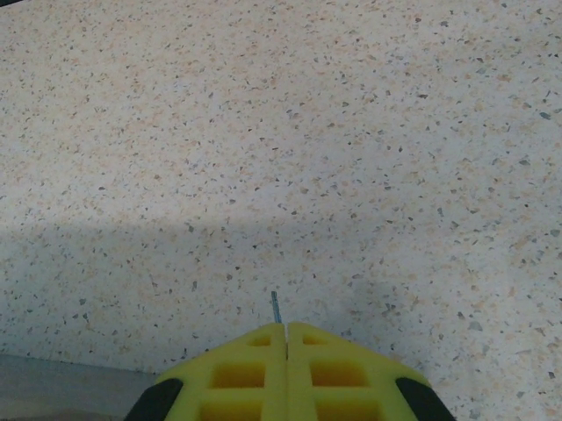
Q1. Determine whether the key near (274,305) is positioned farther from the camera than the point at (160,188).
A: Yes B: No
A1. B

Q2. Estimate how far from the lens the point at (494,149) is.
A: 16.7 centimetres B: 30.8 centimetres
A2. A

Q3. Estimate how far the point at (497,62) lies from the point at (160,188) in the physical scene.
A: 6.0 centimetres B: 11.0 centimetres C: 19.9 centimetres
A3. C

